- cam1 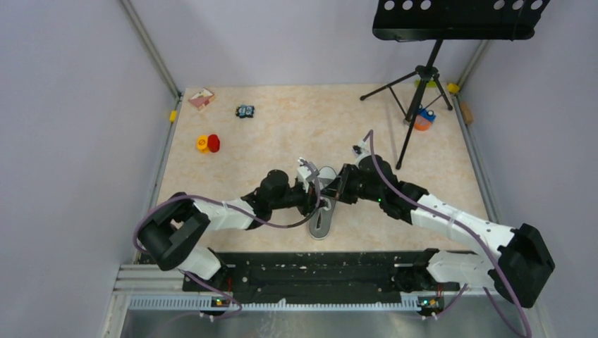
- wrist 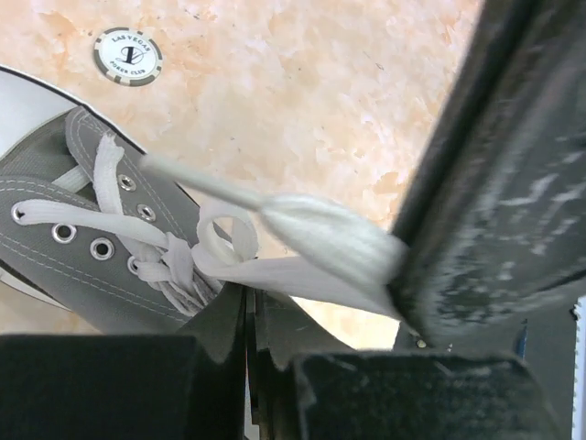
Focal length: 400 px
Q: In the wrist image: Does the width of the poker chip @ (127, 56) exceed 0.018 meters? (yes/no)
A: yes
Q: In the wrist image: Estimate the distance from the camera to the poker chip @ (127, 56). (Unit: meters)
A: approx. 0.238 meters
